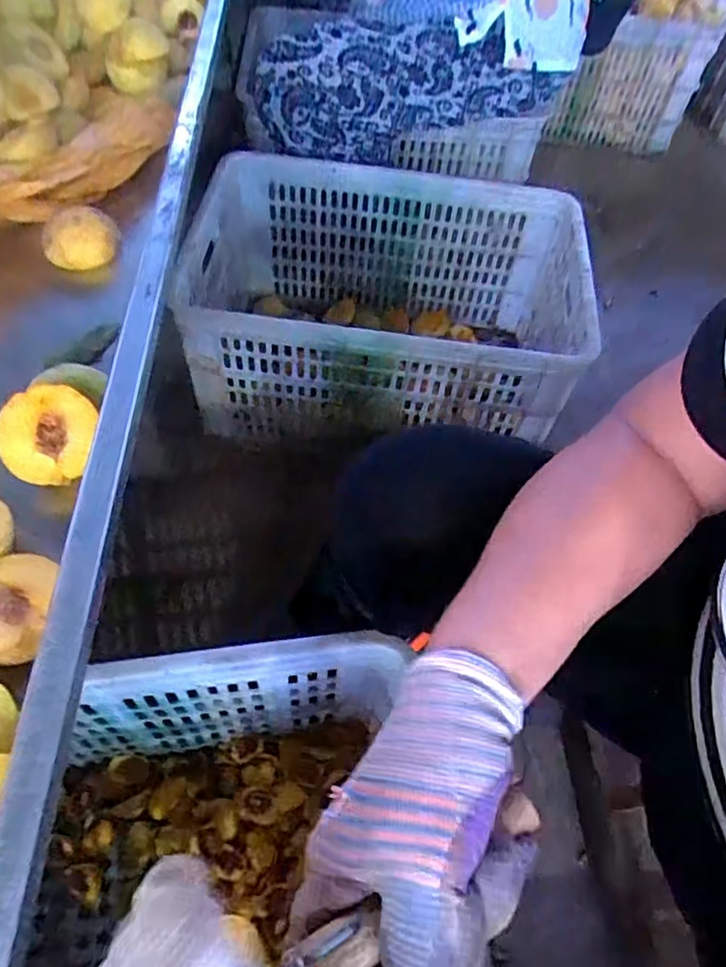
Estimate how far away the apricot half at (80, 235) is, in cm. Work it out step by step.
Edges: (41, 239), (120, 239)
Physical size ≈ 7.2 cm
Apparent size = 120 - 41 = 79 px
Focal length ≈ 620 px
Distance = focal length × physical size / apparent size = 620 × 7.2 / 79 = 56.5 cm
